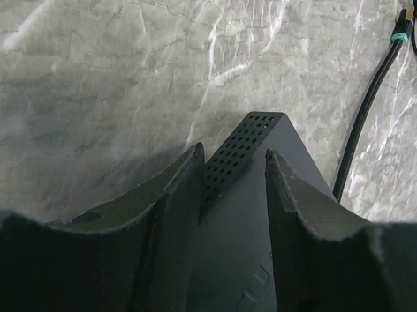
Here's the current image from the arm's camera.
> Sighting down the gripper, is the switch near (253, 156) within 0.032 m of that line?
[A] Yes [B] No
[A] Yes
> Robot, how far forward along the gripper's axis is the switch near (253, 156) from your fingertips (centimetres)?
0.7 cm
